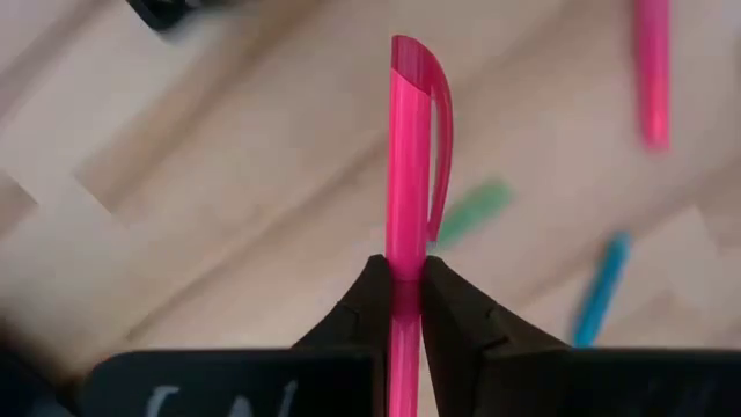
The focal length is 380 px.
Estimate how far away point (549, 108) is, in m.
0.204
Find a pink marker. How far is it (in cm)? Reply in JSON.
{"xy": [654, 93], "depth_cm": 19.5}
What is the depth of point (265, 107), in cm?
20.5
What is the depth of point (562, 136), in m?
0.209
